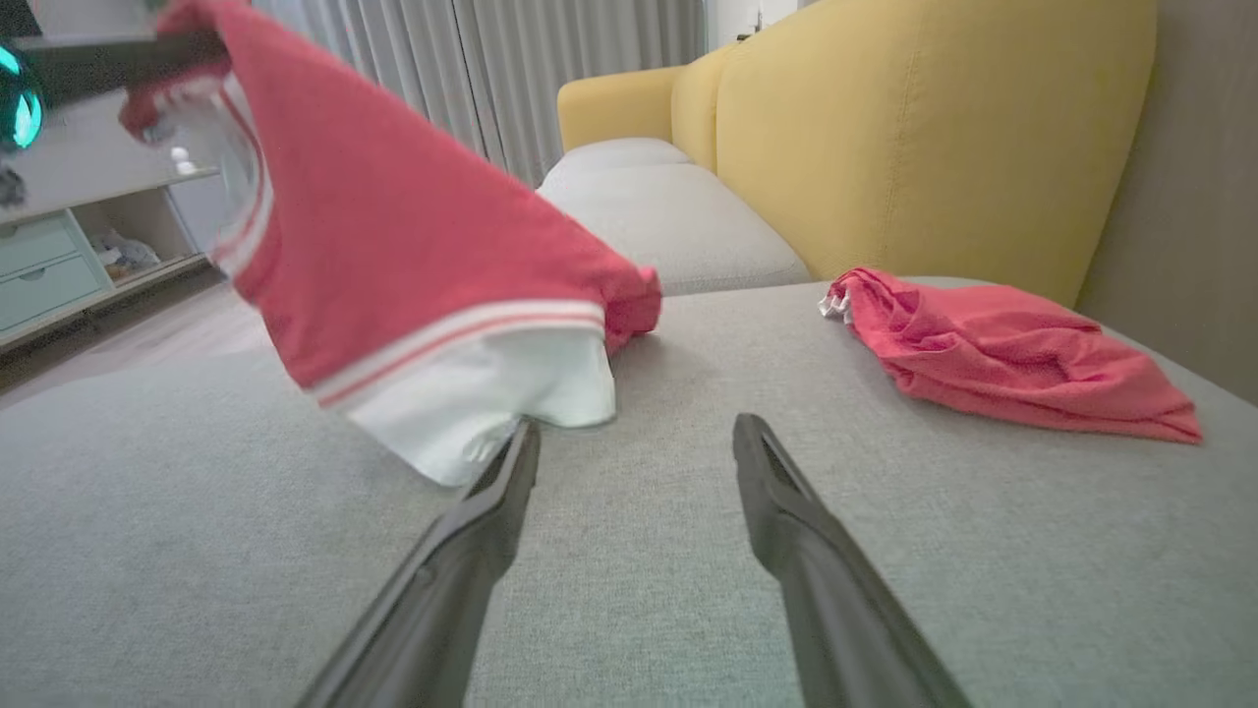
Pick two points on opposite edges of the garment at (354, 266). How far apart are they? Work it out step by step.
Physical span ≈ 14.0 cm
Edge pixels: (286, 367), (444, 133)
Span in the image = √((444 - 286)² + (367 - 133)²) = 282 px
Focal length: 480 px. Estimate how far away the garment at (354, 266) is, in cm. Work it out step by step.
Depth = focal length × physical span / span in the image = 480 × 14.0 / 282 = 23.8 cm
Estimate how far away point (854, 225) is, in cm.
62.7
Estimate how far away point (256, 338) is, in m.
1.63
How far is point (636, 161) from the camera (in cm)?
163.0
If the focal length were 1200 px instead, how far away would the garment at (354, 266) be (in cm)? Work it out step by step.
Depth = focal length × physical span / span in the image = 1200 × 14.0 / 282 = 59.6 cm
